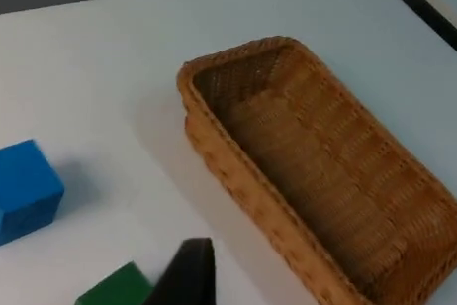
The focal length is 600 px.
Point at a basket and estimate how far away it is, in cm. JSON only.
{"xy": [369, 230], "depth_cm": 62.3}
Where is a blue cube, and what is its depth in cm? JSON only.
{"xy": [13, 193], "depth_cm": 44.1}
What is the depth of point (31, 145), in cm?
47.6
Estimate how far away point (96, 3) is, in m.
0.711
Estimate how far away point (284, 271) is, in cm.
55.0
